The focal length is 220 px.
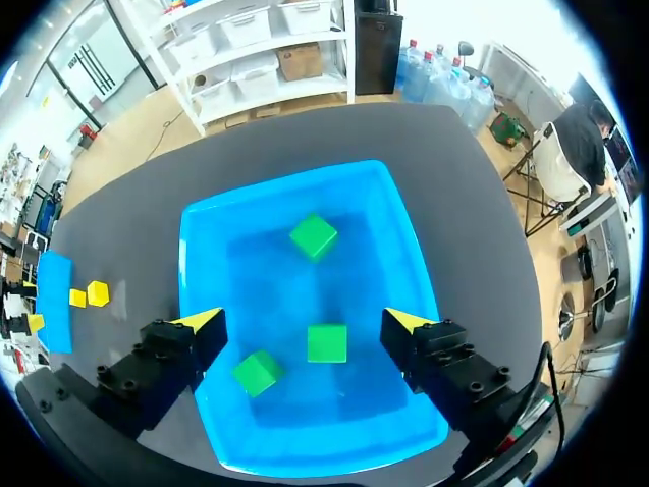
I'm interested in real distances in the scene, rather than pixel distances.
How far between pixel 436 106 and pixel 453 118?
1.45 inches

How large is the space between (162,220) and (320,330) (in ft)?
0.839

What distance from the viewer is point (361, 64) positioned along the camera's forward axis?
1.035 meters

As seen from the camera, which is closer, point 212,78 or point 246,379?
point 246,379

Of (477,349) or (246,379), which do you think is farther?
(477,349)

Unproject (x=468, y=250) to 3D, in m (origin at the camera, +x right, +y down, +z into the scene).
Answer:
(0.161, 0.009, 0.203)

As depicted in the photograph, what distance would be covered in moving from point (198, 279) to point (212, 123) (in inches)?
64.22

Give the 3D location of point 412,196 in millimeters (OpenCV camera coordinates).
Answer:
(99, -53, 226)

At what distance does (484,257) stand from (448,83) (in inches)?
49.98

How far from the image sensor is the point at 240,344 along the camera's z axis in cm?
18.1

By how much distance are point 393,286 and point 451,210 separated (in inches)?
4.89

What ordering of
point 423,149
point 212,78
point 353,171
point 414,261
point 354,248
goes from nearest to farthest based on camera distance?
point 414,261, point 353,171, point 354,248, point 423,149, point 212,78

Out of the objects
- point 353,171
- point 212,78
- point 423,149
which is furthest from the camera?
point 212,78

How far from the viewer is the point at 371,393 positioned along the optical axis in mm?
162

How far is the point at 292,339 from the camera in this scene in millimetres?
183

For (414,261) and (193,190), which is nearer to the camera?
(414,261)

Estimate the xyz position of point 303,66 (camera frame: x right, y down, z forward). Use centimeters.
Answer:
(-12.2, -116.5, 106.3)

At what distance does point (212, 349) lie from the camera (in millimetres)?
82

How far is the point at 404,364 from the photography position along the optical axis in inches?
3.26

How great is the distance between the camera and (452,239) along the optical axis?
8.18 inches

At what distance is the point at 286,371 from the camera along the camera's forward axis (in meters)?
0.174

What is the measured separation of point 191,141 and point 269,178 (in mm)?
1617

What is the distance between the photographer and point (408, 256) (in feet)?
0.443
